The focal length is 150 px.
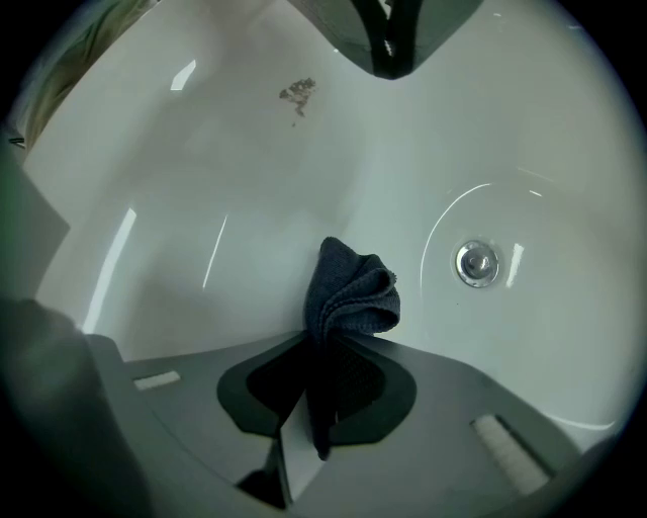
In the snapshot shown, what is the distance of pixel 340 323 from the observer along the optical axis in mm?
99

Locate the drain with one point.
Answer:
(477,262)

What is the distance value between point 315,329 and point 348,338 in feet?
0.080

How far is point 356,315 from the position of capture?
0.326ft

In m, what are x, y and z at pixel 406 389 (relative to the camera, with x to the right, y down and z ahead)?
(0.028, 0.045, 0.038)

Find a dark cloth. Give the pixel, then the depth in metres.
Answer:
[354, 293], 0.102 metres

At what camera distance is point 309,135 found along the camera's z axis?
0.120 meters

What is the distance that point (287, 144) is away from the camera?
12.2cm

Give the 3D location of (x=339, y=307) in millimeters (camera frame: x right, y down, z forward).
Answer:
(11, 34, 99)

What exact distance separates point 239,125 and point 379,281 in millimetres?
164

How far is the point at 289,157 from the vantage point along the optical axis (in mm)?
123

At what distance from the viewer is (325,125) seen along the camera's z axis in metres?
0.117

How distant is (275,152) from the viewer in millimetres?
119

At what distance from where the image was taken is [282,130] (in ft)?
0.358
